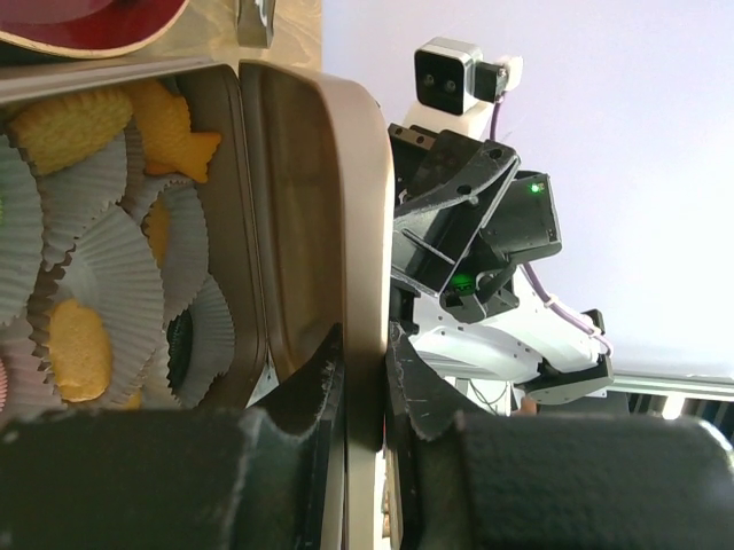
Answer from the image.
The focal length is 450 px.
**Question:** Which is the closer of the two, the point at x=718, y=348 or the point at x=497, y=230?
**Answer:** The point at x=497, y=230

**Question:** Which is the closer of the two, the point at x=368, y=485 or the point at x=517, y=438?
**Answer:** The point at x=517, y=438

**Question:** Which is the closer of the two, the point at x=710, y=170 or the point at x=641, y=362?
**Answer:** The point at x=710, y=170

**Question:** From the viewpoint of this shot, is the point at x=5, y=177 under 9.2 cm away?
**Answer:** No

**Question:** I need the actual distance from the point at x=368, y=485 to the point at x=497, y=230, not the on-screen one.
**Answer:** 24.5 cm

